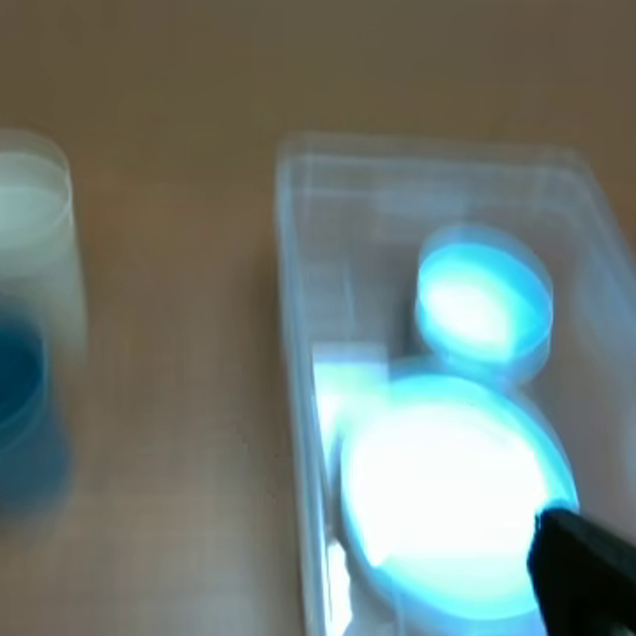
1. Is the fingertip distance to the container located at (375, 193) shorter than 60 centimetres? Answer yes or no.
yes
